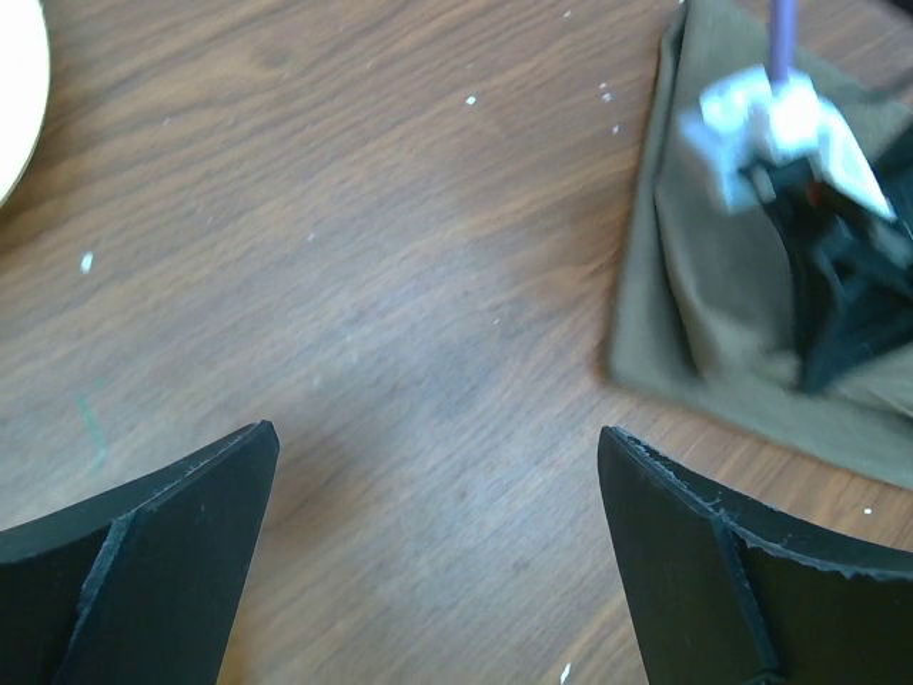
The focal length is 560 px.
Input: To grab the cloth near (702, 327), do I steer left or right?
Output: right
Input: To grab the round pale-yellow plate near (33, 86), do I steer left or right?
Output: left
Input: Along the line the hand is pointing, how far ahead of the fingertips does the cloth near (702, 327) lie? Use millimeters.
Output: 128 mm
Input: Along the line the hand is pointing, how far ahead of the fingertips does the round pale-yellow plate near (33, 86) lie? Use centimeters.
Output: 12.5 cm
